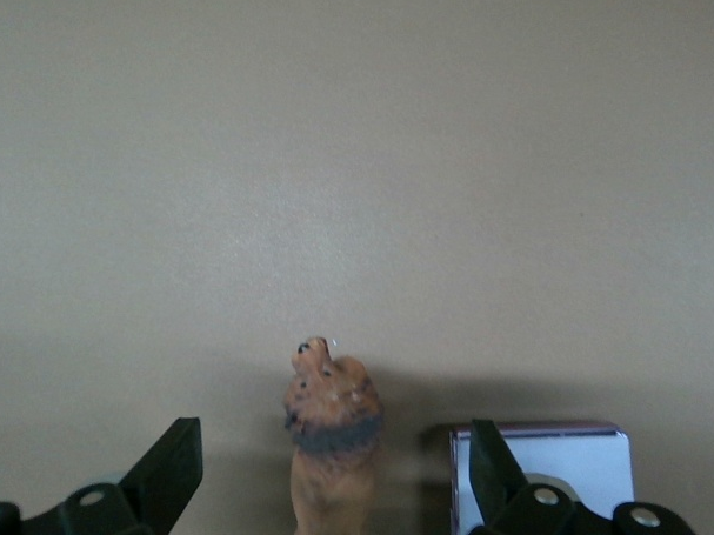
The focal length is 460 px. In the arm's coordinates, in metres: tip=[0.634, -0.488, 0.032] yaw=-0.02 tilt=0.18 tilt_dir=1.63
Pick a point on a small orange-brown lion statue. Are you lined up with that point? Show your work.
Small orange-brown lion statue: at (331, 441)
Going straight down, the gripper lands at: (337, 430)
Offset right in the picture ≈ 0.000 m
Offset up in the picture ≈ 0.003 m
Picture right, in the arm's axes = (cos(yaw), sin(yaw)) = (cos(-0.02), sin(-0.02)) = (1.000, -0.020)
Picture up, in the arm's axes = (-sin(yaw), cos(yaw)) = (0.020, 1.000)
Move = offset right * picture right + offset up * picture up = 0.000 * (1.000, -0.020) + 0.003 * (0.020, 1.000) = (0.000, 0.003) m
Target = tip + move = (0.634, -0.488) + (0.000, 0.003) = (0.634, -0.485) m
Length of the move = sqrt(0.000^2 + 0.003^2) = 0.003 m
Lined up (within 0.02 m)? 0.003 < 0.02, so yes
